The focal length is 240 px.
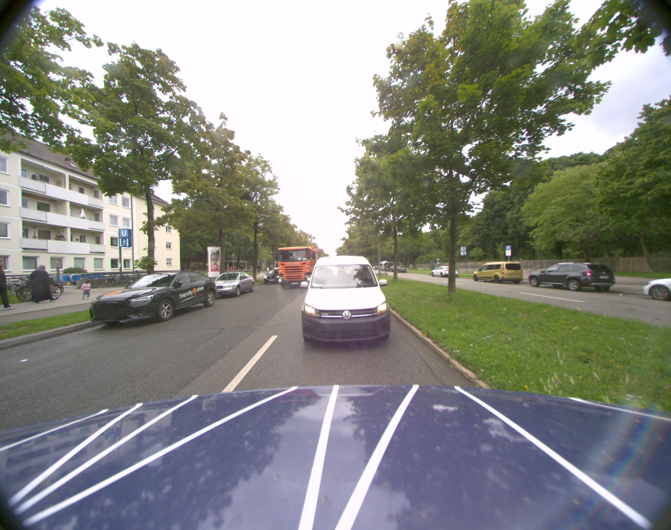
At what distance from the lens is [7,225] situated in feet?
69.5

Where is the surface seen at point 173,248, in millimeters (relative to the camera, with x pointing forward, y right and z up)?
(43382, -30144, 3589)

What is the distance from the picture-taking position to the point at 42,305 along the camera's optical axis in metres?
10.4

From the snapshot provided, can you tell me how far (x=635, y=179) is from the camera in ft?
46.3

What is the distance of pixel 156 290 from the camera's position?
7623 millimetres

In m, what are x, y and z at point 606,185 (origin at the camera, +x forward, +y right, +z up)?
(15.13, 17.30, 5.30)

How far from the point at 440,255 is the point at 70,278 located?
234 ft

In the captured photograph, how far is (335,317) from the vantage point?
4238 millimetres

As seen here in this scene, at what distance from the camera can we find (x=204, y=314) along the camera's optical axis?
910 centimetres

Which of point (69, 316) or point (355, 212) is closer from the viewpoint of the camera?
point (69, 316)

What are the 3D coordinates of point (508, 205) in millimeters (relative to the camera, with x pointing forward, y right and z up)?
(50445, 36764, 13259)

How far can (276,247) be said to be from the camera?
30.6 metres

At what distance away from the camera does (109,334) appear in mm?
6611

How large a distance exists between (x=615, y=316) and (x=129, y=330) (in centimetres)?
1459

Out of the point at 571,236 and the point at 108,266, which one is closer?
the point at 571,236

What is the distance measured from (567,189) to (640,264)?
11.3 m

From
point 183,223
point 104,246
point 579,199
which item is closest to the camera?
point 183,223

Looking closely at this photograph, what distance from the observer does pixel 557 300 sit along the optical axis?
33.6ft

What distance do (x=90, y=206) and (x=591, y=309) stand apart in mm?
44516

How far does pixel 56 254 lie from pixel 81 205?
6.70 m

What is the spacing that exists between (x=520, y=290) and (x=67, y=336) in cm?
2047

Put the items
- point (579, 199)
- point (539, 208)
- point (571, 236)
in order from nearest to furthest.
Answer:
point (571, 236), point (579, 199), point (539, 208)

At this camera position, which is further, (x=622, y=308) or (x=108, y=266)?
(x=108, y=266)
